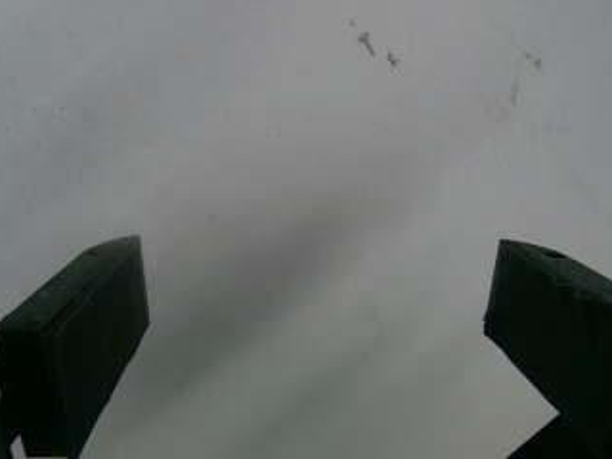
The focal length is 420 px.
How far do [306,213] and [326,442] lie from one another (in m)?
0.087

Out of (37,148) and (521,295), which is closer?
(521,295)

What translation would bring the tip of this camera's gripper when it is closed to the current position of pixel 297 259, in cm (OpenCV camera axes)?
(-0.4, 0.2, 2.7)

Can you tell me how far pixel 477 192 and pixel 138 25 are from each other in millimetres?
124

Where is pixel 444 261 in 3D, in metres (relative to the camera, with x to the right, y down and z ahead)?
(0.049, 0.011, 0.154)

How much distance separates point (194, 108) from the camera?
12.6cm

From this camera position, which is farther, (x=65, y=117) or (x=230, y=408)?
(x=230, y=408)

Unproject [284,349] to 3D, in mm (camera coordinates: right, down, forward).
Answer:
(-8, 42, 145)

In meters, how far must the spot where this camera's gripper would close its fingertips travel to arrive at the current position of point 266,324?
0.041

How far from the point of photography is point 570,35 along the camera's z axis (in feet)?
0.492

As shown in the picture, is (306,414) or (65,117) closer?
(65,117)

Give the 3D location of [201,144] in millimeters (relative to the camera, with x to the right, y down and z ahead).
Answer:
(-33, -27, 128)

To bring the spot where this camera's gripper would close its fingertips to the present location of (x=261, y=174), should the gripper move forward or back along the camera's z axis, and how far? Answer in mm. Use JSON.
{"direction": "forward", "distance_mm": 20}

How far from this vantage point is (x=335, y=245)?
14.3 cm

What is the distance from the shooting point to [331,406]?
153 millimetres

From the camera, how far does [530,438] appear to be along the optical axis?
176 millimetres

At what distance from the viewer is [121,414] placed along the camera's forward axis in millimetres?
136

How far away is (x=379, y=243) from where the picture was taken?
147 mm

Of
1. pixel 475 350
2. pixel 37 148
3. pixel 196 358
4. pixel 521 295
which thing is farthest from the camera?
pixel 475 350

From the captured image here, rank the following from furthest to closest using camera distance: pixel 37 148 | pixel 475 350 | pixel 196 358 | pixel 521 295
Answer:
pixel 475 350 → pixel 196 358 → pixel 37 148 → pixel 521 295

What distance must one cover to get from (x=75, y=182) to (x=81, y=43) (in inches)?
1.61

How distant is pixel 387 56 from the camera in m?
0.137

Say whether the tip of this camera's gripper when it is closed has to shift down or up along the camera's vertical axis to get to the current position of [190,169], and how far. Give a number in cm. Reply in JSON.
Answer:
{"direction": "up", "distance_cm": 2.7}

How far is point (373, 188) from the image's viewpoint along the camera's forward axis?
0.143m

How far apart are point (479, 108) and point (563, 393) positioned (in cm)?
10.1

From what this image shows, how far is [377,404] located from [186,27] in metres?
0.145

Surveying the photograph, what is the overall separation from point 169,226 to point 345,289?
6.4cm
